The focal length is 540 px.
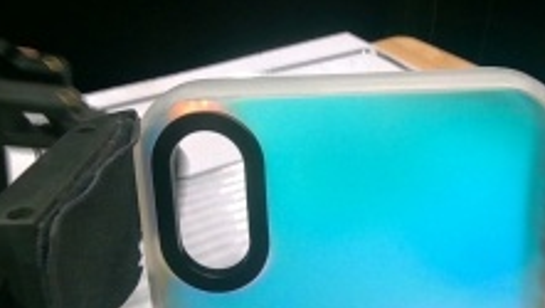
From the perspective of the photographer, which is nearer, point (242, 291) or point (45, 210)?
point (45, 210)

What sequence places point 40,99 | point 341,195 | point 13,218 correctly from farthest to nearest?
point 40,99 → point 341,195 → point 13,218

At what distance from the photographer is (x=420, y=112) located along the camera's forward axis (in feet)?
0.27

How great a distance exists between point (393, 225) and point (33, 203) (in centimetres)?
5.3

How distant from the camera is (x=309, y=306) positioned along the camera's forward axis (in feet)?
0.30

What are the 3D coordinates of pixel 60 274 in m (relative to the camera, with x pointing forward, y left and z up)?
(0.065, 0.025, -0.014)

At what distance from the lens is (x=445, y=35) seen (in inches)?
61.11

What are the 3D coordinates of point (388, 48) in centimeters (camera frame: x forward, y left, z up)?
(66.0, -14.6, 13.3)

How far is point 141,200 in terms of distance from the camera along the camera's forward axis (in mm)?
89

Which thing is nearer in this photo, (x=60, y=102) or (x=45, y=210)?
(x=45, y=210)

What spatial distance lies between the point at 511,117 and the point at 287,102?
0.113ft

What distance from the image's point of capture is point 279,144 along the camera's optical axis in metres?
0.08

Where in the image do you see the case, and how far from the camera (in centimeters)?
[376, 257], 8.9 centimeters

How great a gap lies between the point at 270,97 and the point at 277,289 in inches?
1.28

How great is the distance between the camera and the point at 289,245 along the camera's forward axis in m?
0.09

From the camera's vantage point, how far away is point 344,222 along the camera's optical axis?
0.09 meters

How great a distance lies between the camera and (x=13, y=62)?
19.0 cm

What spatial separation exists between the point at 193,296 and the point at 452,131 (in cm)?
5.0
